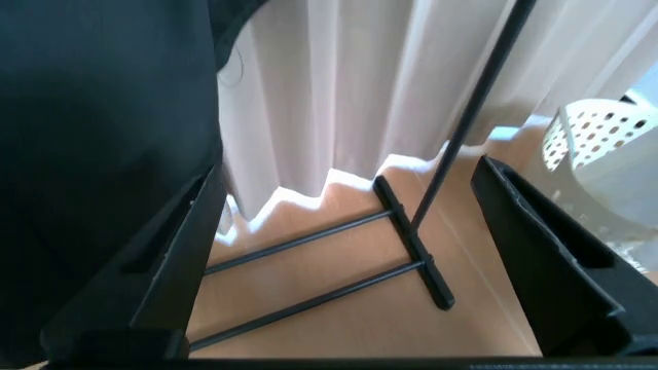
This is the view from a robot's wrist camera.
the spot at (359, 22) depth: 653 mm
depth to the spot at (430, 126): 968 mm
greater camera distance (the spot at (254, 152), the spot at (407, 204)): The spot at (407, 204)
camera range to the spot at (330, 227): 954 mm
camera depth of the spot at (583, 109): 839 mm
